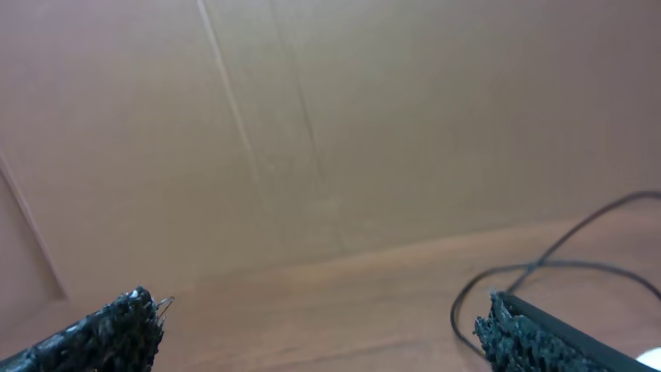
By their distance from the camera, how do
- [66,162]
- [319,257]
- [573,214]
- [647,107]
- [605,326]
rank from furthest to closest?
[66,162]
[319,257]
[573,214]
[647,107]
[605,326]

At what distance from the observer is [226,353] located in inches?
19.48

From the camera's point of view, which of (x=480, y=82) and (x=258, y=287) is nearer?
(x=480, y=82)

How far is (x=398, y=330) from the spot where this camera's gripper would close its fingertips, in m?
0.389

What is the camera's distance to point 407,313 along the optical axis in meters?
0.462

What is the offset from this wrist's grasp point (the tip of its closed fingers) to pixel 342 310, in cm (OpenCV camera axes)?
(2.3, 15.9, 41.9)

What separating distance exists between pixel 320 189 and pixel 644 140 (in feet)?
1.768

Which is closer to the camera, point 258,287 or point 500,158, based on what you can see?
point 500,158

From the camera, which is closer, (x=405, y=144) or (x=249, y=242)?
(x=405, y=144)

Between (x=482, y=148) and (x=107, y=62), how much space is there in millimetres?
765

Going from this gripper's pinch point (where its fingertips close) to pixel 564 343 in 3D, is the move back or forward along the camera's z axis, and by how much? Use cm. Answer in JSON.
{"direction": "back", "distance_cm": 2.9}

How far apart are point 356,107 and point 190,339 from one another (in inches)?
19.37

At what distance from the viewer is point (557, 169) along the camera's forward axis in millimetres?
561

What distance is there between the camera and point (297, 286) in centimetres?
62.3

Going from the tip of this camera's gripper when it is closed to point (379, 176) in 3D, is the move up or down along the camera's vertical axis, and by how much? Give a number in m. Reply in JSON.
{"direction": "up", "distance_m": 0.050}

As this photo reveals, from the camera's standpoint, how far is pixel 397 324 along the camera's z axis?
0.448 m

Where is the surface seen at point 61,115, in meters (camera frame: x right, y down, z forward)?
(-0.610, -0.159, 0.761)

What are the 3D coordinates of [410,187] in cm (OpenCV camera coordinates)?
(15.6, 0.6, 62.8)

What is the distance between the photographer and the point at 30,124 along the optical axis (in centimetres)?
78.9

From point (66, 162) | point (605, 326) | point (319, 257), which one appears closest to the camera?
point (605, 326)

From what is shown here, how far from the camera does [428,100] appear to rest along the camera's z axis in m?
0.578

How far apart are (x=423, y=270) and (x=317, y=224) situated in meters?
0.235

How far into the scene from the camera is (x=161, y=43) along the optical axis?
660 mm

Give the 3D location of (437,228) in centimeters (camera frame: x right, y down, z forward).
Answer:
(21.0, 8.5, 63.8)

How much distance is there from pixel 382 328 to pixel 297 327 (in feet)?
0.439

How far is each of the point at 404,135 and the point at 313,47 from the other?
0.227m

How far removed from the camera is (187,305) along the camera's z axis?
68.2cm
